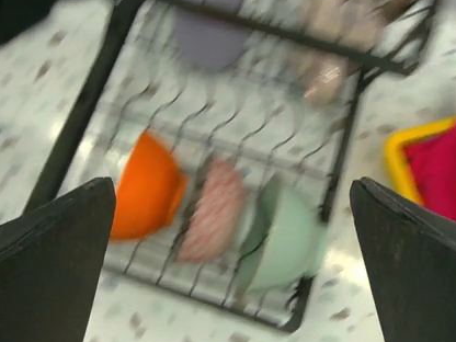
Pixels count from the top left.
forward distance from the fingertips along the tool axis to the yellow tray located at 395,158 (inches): 7.3
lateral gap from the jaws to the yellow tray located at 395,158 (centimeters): 16.8 right
